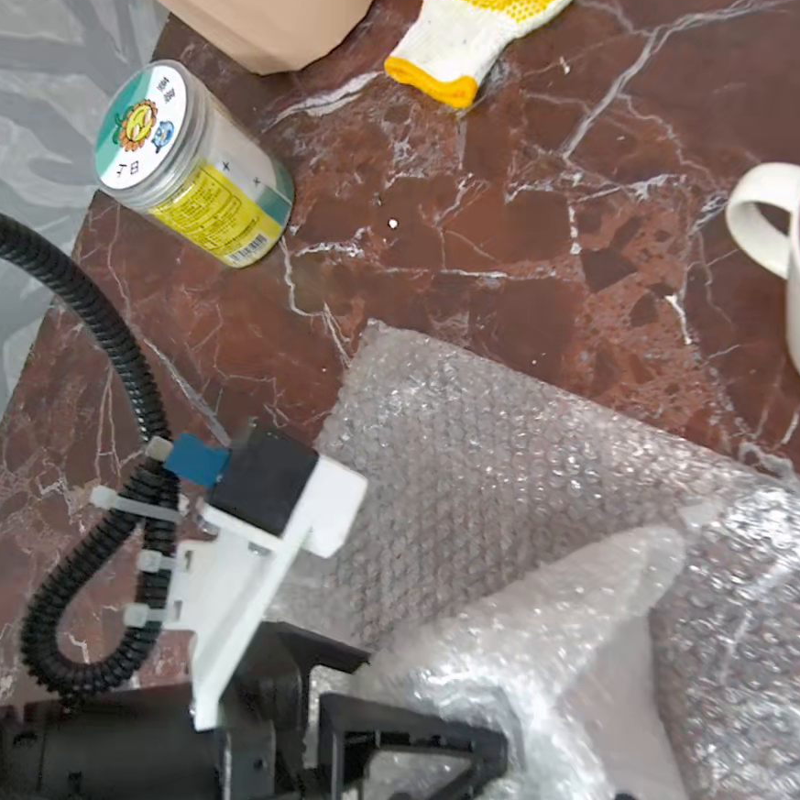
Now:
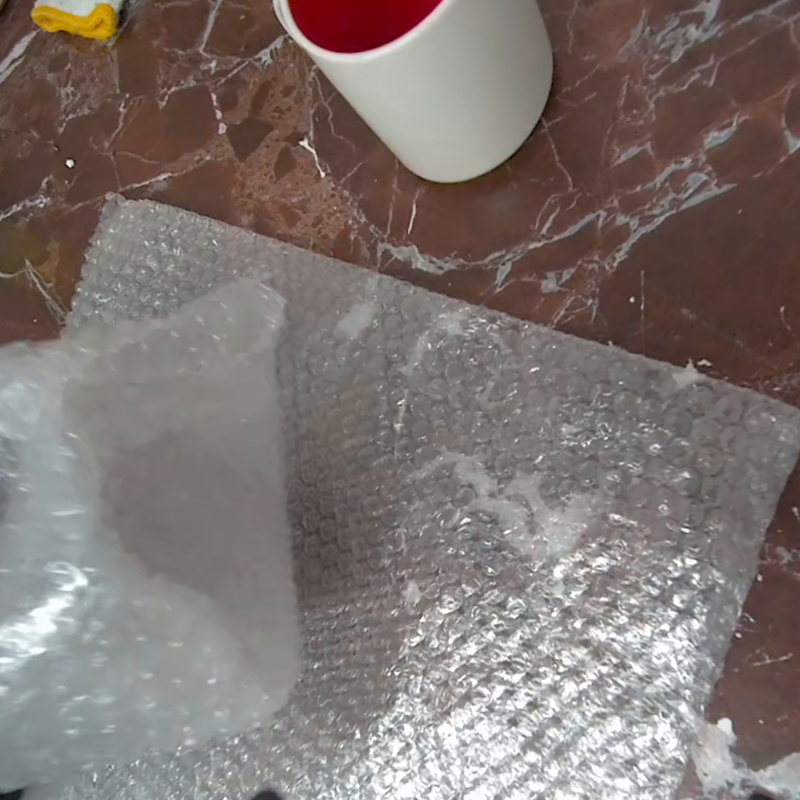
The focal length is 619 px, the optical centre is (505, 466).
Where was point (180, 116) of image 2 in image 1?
[527, 218]
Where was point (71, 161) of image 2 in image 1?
[394, 222]
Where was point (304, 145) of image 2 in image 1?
[671, 301]
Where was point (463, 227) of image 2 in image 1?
out of view
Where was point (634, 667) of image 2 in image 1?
out of view
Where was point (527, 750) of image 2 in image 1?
out of view
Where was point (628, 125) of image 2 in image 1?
out of view
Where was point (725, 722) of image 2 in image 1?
out of view
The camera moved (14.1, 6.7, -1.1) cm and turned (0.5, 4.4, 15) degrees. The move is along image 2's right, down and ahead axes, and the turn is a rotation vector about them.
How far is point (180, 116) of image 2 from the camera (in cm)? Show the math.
Match in image 1: (527, 218)
Lens distortion: small, but non-square pixels can throw off triangulation
Depth ≈ 35.9 cm
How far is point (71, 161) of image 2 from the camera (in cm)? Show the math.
Match in image 1: (394, 222)
Lens distortion: small, but non-square pixels can throw off triangulation
Depth ≈ 38.9 cm
